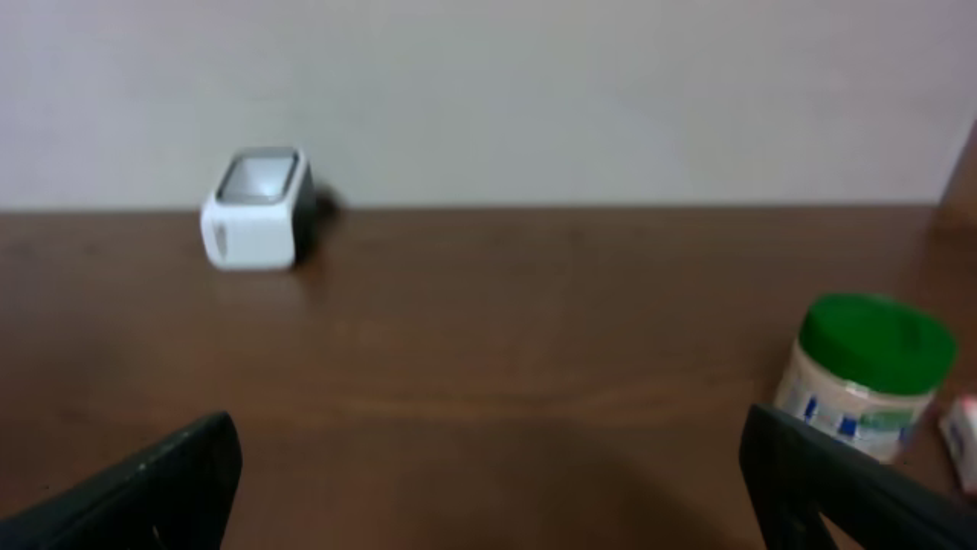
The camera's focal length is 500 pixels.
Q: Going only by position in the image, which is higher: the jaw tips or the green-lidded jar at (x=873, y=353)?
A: the green-lidded jar at (x=873, y=353)
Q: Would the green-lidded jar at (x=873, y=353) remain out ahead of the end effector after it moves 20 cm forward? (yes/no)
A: no
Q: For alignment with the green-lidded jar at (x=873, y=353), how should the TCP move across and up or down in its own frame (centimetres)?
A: right: 20.0 cm and down: 7.1 cm
